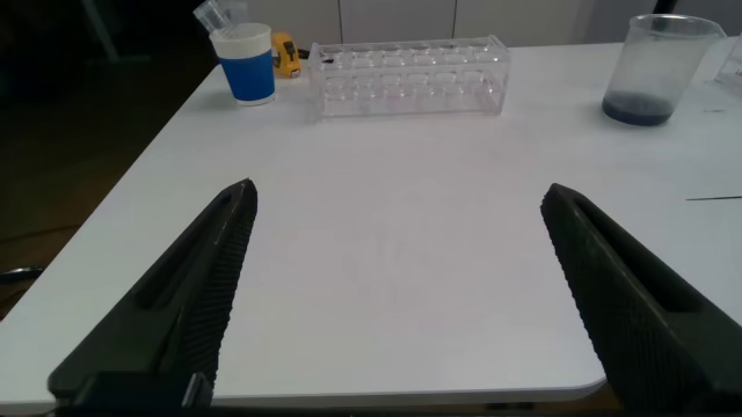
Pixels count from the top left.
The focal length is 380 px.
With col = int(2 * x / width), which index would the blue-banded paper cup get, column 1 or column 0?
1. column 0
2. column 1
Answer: 1
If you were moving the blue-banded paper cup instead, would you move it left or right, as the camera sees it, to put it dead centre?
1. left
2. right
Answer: 2
